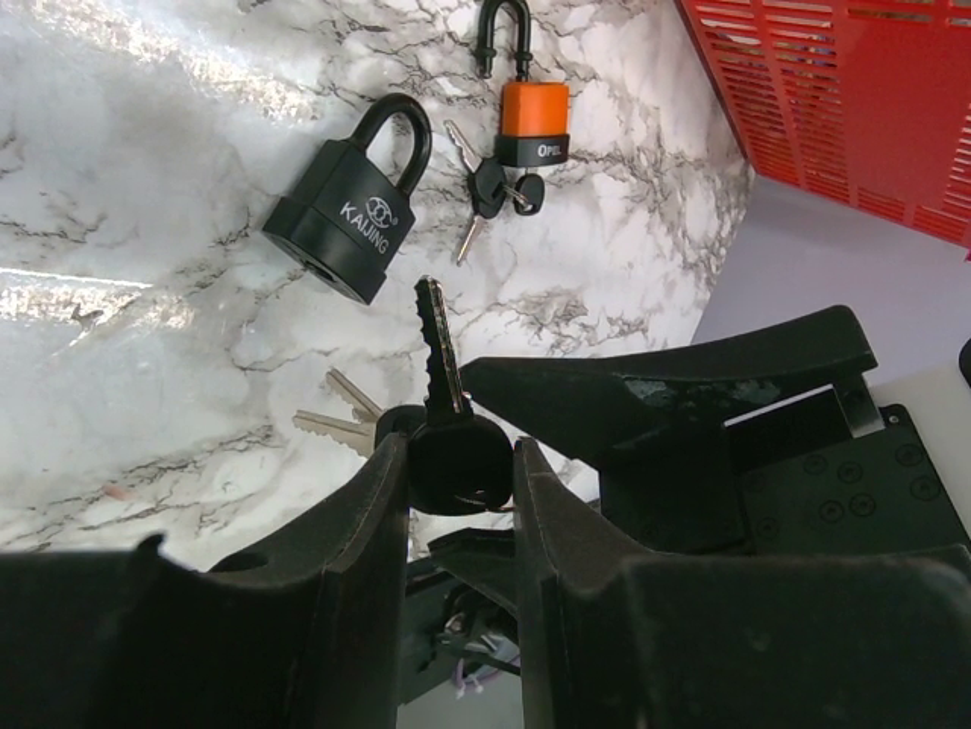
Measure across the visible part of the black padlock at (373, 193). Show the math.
Actual span: about 5.0 cm
Opposite edges: (317, 156), (413, 220)
Apparent span = sqrt((413 - 317)^2 + (220 - 156)^2) = 115 px
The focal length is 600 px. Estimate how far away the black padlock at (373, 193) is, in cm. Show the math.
Depth = focal length * actual span / apparent span = 600 * 5.0 / 115 = 26.1 cm
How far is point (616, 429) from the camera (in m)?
0.196
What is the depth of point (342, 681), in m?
0.070
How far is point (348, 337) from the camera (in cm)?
30.2
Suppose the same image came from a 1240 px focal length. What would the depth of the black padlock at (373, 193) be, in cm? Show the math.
Depth = focal length * actual span / apparent span = 1240 * 5.0 / 115 = 53.9 cm
